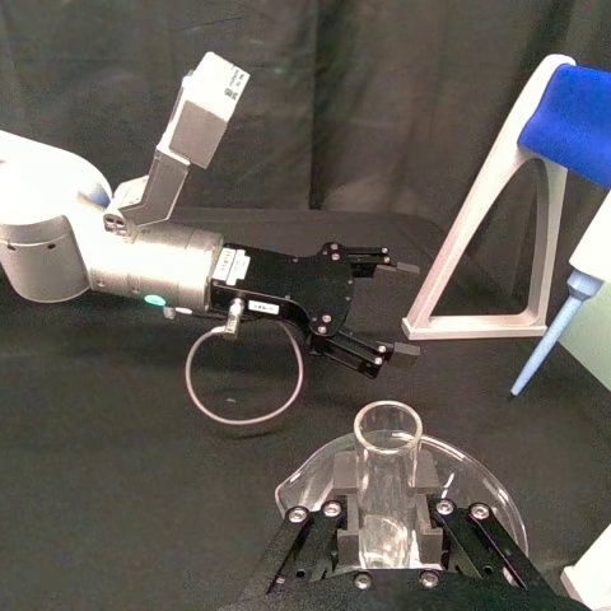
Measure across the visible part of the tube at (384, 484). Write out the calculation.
Real size: about 1.6 cm
Endpoints: (357, 485), (414, 483)
Size in the image = sqrt((414 - 357)^2 + (485 - 483)^2) = 57 px
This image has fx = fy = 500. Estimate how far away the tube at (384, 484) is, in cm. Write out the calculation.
Distance = focal length * real size / size in the image = 500 * 1.6 / 57 = 14.0 cm
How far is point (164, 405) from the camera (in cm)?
39.4
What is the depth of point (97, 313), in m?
0.487
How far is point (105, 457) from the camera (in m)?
0.345
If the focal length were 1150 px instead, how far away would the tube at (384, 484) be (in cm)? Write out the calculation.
Distance = focal length * real size / size in the image = 1150 * 1.6 / 57 = 32.3 cm
